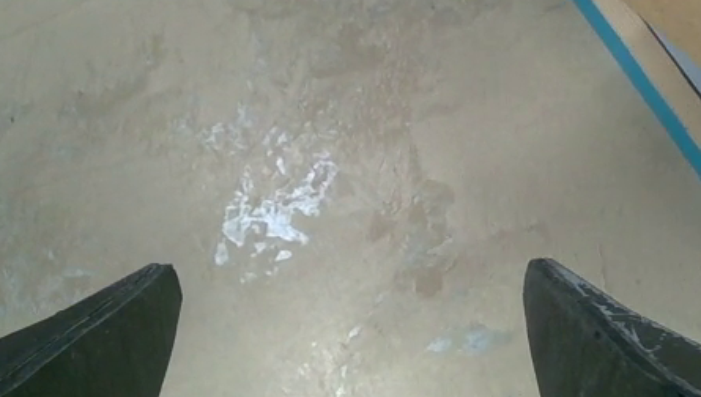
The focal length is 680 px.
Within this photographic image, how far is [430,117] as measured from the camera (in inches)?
13.66

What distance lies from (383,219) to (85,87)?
0.181 m

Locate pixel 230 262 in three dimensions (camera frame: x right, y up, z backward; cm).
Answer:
(-6.1, -3.2, -35.4)

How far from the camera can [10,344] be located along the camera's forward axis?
9.9cm

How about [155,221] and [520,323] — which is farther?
[155,221]

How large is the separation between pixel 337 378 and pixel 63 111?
0.208 m

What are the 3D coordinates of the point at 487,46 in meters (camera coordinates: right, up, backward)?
(0.072, 0.079, -0.347)

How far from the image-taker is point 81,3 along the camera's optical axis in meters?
0.385

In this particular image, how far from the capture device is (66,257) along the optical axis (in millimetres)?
368

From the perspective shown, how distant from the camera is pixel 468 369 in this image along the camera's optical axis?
0.330 meters

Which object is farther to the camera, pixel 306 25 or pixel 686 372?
pixel 306 25

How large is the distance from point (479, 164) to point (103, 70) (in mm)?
213

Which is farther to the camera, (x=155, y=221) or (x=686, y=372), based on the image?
(x=155, y=221)

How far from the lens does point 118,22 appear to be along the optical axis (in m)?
0.380

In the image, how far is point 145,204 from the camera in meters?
0.365

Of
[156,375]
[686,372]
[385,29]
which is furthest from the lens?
[385,29]

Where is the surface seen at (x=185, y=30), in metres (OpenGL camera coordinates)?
(-0.091, 0.093, -0.373)

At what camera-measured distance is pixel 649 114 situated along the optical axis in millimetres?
330

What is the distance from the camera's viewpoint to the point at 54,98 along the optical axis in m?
0.380

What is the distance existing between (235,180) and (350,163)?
6.1cm

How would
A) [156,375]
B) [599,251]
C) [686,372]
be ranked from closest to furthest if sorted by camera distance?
1. [686,372]
2. [156,375]
3. [599,251]

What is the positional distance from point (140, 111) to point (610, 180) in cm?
24.9

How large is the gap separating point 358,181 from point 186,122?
9.9cm
